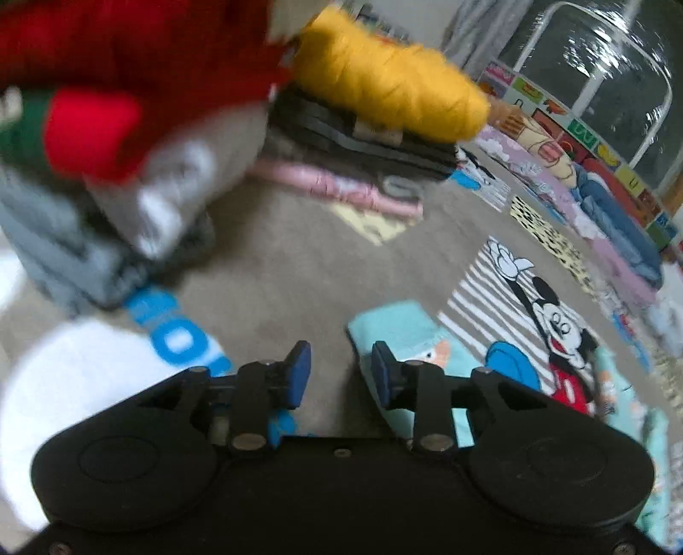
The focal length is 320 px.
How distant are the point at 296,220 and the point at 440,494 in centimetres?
23.8

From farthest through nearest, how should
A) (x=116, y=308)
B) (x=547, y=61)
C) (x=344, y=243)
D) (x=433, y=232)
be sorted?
(x=547, y=61), (x=433, y=232), (x=344, y=243), (x=116, y=308)

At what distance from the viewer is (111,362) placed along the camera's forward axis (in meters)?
0.121

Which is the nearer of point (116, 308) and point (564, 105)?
point (116, 308)

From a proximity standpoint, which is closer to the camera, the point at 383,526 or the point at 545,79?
the point at 383,526

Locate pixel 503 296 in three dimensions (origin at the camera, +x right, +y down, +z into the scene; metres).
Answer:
(0.182, 0.025, 0.328)

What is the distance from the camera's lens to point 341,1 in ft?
4.529

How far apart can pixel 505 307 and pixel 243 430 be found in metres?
0.318

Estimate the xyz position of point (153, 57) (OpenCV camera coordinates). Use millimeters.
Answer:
(-64, -73, 74)

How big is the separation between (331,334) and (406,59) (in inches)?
9.68

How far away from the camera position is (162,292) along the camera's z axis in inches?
6.27

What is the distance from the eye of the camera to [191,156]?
0.412 feet

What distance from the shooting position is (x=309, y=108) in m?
0.246

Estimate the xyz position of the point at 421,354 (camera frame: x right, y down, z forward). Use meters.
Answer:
(0.049, 0.050, 0.193)

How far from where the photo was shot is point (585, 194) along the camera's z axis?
0.932 m

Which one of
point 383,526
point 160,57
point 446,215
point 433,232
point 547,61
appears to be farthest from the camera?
point 547,61

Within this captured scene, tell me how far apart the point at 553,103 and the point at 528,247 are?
1264 mm

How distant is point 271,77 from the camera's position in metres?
0.178

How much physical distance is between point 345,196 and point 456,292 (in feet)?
0.470

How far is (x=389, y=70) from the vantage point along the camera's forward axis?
225mm

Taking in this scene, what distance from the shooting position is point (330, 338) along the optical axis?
0.191 meters

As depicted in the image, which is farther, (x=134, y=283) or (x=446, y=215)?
(x=446, y=215)

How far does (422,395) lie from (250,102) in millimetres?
181
